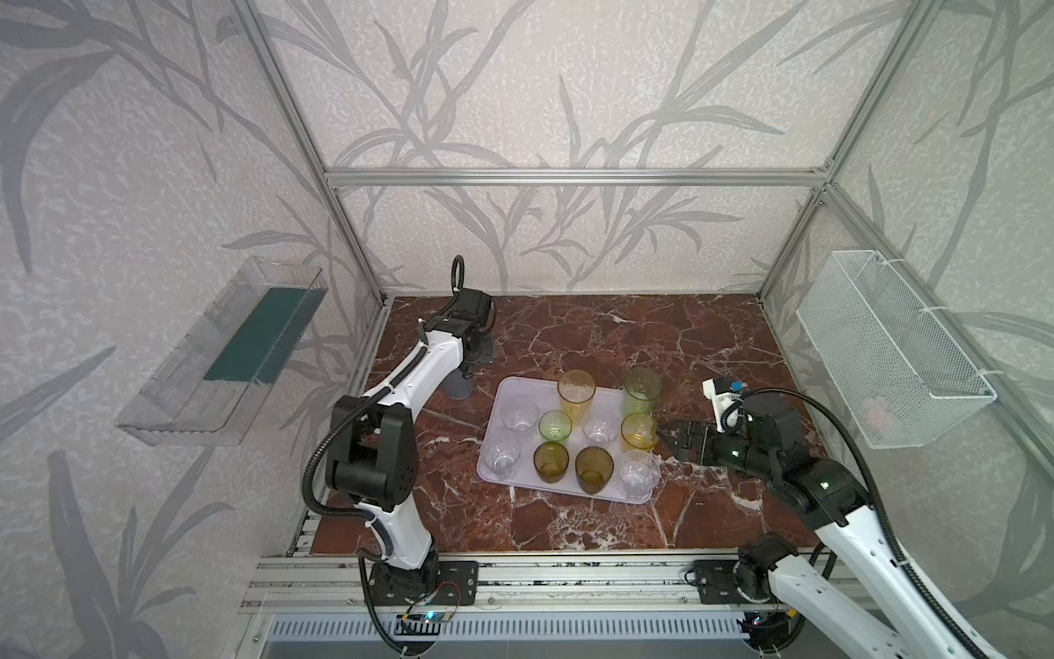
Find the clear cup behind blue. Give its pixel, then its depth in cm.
(502, 458), 90.8 cm
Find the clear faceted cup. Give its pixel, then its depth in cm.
(517, 420), 95.8 cm
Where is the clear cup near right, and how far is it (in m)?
(602, 430), 0.946 m
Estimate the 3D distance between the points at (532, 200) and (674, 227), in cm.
39.9
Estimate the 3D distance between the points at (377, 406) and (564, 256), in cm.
79.2
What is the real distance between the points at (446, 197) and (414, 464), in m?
0.73
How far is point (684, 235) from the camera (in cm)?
113.3
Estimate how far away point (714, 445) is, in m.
0.65
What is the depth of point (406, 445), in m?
0.49
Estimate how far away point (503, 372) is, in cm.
106.7
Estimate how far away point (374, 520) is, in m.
0.52
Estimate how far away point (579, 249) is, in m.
1.17
